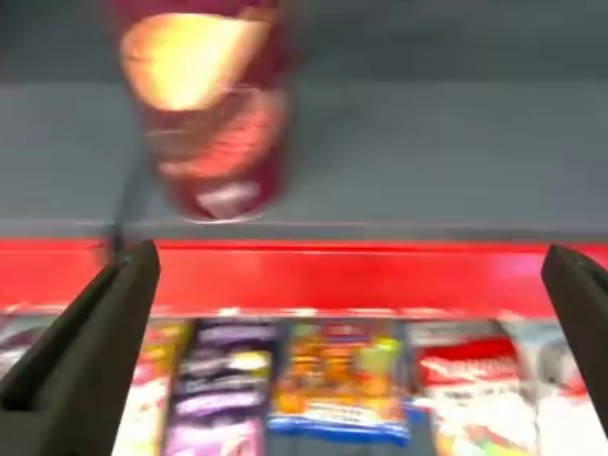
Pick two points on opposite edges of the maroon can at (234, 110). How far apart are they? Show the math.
Physical span: about 6.4 cm
Edge pixels: (142, 110), (288, 110)
Span in pixels = 288 - 142 = 146 px
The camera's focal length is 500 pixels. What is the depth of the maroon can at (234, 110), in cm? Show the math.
Distance = focal length * physical span / span in pixels = 500 * 6.4 / 146 = 21.9 cm
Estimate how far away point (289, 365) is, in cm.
61.9
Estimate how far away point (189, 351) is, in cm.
65.3
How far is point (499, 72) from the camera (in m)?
0.339
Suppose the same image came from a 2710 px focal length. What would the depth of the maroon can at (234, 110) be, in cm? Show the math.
Distance = focal length * physical span / span in pixels = 2710 * 6.4 / 146 = 118.8 cm
